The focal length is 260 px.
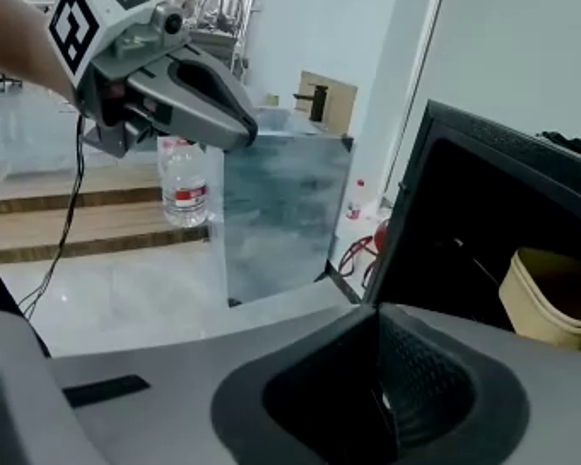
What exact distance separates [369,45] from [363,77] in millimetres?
145

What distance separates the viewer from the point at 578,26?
29.4cm

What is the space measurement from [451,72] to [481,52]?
15.1cm

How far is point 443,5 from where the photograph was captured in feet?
2.282

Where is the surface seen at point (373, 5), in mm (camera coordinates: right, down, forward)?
(285, -952, 797)

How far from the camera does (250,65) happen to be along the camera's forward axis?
2387 mm

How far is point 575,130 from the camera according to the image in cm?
42.5

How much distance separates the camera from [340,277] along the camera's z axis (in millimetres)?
1379

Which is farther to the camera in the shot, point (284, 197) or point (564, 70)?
point (284, 197)

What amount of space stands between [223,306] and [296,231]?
0.520m

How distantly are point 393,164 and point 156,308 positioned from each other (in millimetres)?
1340

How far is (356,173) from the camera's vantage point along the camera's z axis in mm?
1129

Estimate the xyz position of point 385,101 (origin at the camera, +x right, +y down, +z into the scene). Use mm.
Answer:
(383, -559, 956)

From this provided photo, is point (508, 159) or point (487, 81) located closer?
point (508, 159)

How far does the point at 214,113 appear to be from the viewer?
195 mm

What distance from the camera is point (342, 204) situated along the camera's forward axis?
47.70 inches

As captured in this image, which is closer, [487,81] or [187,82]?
[187,82]

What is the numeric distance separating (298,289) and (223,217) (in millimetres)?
614

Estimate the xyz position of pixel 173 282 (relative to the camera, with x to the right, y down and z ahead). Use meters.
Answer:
(-0.608, 0.266, 1.393)

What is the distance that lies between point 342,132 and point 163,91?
40.58 inches

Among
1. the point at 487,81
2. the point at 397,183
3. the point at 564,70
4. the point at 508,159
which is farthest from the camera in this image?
the point at 397,183

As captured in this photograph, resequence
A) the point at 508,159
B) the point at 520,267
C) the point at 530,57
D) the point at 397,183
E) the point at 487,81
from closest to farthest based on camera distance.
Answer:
the point at 508,159 → the point at 520,267 → the point at 530,57 → the point at 487,81 → the point at 397,183

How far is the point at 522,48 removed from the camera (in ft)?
1.610
